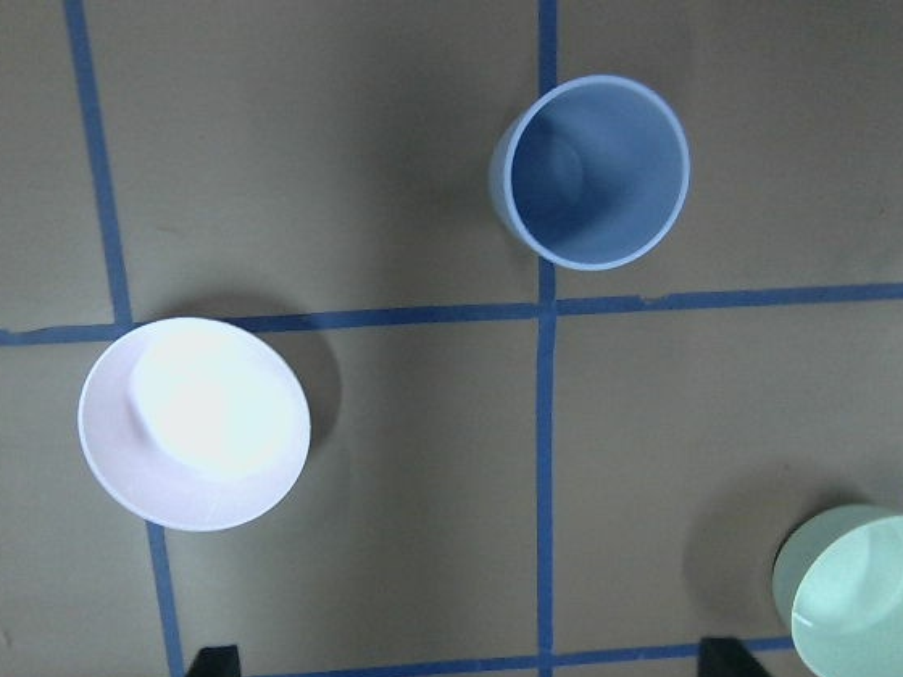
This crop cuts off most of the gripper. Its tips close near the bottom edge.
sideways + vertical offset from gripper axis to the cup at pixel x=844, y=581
Right 0.274 m and down 0.106 m.
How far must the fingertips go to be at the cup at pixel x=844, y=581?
0.438 m.
